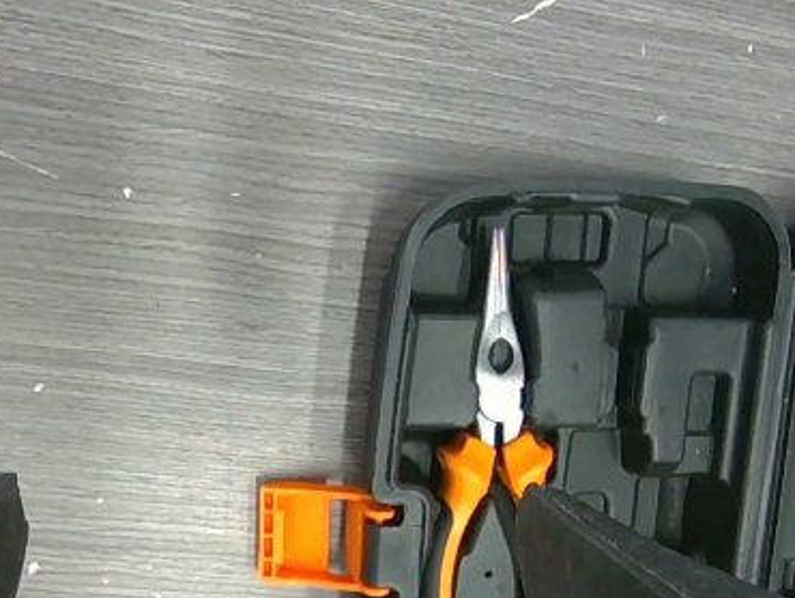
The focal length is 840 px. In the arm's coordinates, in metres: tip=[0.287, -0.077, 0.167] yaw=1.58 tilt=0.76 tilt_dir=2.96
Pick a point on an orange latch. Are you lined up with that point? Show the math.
Orange latch: pixel (293, 508)
Where the gripper would land if lowered vertically: (191, 388)
Offset right in the picture ≈ 0.036 m
Offset up in the picture ≈ -0.043 m
Picture right, in the arm's axes = (cos(yaw), sin(yaw)) = (cos(1.58), sin(1.58)) = (-0.009, 1.000)
Picture up, in the arm's axes = (-sin(yaw), cos(yaw)) = (-1.000, -0.009)
Move = offset right · picture right + offset up · picture up = 0.036 · (-0.009, 1.000) + (-0.043) · (-1.000, -0.009) = (0.043, 0.036) m
Target = tip + move = (0.287, -0.077) + (0.043, 0.036) = (0.330, -0.041) m
Distance to move = √(0.043² + 0.036²) = 0.056 m
Lined up (within 0.02 m)? 0.056 ≥ 0.02, so no
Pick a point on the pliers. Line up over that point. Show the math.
Pliers: pixel (503, 448)
Where the gripper would land if lowered vertically: (191, 388)
Offset right in the picture ≈ 0.107 m
Offset up in the picture ≈ -0.020 m
Picture right, in the arm's axes = (cos(yaw), sin(yaw)) = (cos(1.58), sin(1.58)) = (-0.009, 1.000)
Picture up, in the arm's axes = (-sin(yaw), cos(yaw)) = (-1.000, -0.009)
Move = offset right · picture right + offset up · picture up = 0.107 · (-0.009, 1.000) + (-0.020) · (-1.000, -0.009) = (0.019, 0.107) m
Target = tip + move = (0.287, -0.077) + (0.019, 0.107) = (0.306, 0.030) m
Distance to move = √(0.019² + 0.107²) = 0.109 m
Lined up before the move (within 0.02 m)? 0.109 ≥ 0.02, so no
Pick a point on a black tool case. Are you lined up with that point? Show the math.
Black tool case: pixel (750, 386)
Where the gripper would land if lowered vertically: (191, 388)
Offset right in the picture ≈ 0.197 m
Offset up in the picture ≈ 0.002 m
Picture right, in the arm's axes = (cos(yaw), sin(yaw)) = (cos(1.58), sin(1.58)) = (-0.009, 1.000)
Picture up, in the arm's axes = (-sin(yaw), cos(yaw)) = (-1.000, -0.009)
Move = offset right · picture right + offset up · picture up = 0.197 · (-0.009, 1.000) + 0.002 · (-1.000, -0.009) = (-0.004, 0.197) m
Target = tip + move = (0.287, -0.077) + (-0.004, 0.197) = (0.283, 0.120) m
Distance to move = √((-0.004)² + 0.197²) = 0.197 m
Lined up (within 0.02 m)? 0.197 ≥ 0.02, so no
